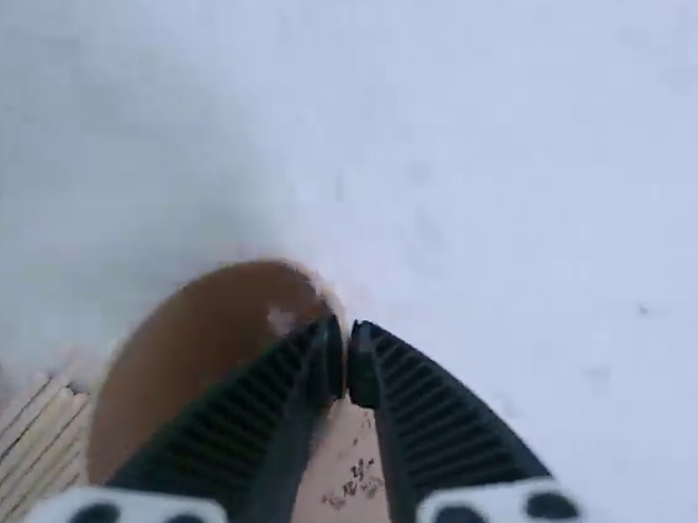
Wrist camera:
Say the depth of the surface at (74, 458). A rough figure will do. 9 in
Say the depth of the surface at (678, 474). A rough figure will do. 9 in
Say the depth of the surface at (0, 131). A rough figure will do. 7 in
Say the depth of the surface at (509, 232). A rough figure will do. 7 in
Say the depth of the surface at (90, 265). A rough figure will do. 8 in
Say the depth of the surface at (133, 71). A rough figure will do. 6 in
